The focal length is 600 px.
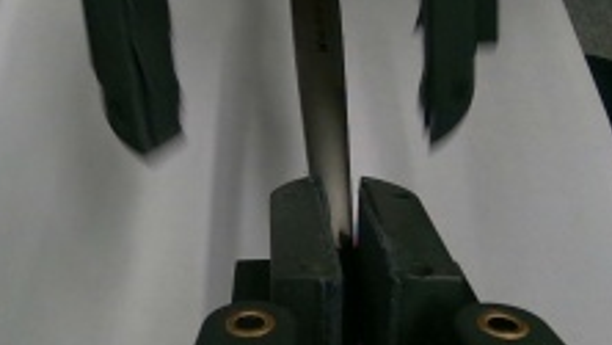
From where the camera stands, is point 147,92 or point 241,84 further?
point 241,84

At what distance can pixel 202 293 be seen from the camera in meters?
0.18

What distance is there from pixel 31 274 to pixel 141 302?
3.7cm

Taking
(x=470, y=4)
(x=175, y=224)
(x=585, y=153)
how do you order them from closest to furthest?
(x=470, y=4)
(x=175, y=224)
(x=585, y=153)

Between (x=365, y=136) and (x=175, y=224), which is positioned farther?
(x=365, y=136)

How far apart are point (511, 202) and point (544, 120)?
0.04 m

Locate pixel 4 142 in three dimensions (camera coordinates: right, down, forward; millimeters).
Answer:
(-107, -11, 209)

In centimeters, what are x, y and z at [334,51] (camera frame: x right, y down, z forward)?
(0.6, -2.5, 12.3)

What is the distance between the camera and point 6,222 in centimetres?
19.2

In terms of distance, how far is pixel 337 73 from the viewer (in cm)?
12.0

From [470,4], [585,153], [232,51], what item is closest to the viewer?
[470,4]

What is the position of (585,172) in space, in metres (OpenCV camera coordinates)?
(0.096, 0.000, 0.209)

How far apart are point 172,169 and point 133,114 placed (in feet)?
0.27

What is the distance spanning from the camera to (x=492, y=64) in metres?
0.23

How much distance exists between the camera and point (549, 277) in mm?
188

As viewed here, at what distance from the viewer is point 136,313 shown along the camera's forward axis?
17.7cm

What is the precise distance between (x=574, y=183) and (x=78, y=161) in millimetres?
171

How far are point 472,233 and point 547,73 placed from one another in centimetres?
7.9

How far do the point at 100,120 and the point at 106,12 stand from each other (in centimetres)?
10.1

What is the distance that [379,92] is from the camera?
225mm

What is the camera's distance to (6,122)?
21.3cm

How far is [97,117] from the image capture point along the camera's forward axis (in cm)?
21.6

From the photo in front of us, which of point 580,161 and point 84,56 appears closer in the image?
point 580,161
